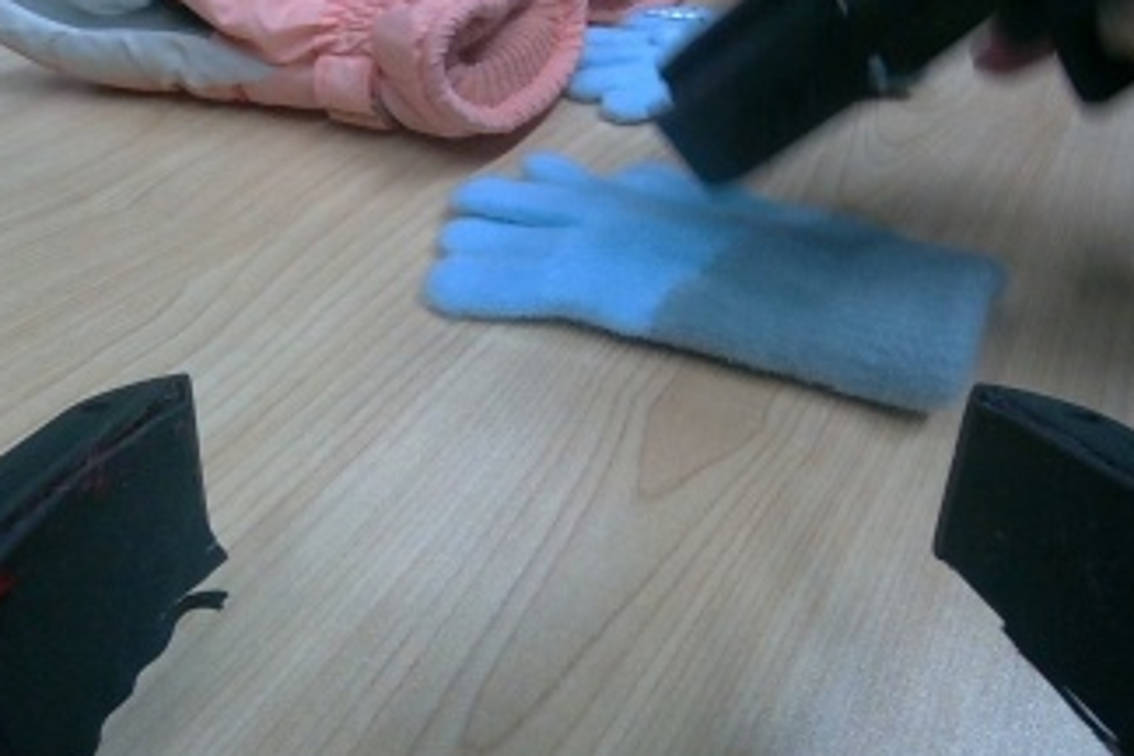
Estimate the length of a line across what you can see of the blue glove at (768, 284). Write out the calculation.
Physical size: about 13.0 cm
Edge pixels: (451, 219), (982, 329)
Size in the image = sqrt((982 - 451)^2 + (329 - 219)^2) = 542 px
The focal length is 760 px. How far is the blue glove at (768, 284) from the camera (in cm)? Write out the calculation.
Distance from the camera = focal length * physical size / size in the image = 760 * 13.0 / 542 = 18.2 cm
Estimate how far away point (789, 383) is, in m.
0.172
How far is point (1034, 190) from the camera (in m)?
0.228
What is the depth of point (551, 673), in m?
0.124
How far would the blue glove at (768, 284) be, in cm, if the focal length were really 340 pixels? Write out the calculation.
Distance from the camera = focal length * physical size / size in the image = 340 * 13.0 / 542 = 8.2 cm
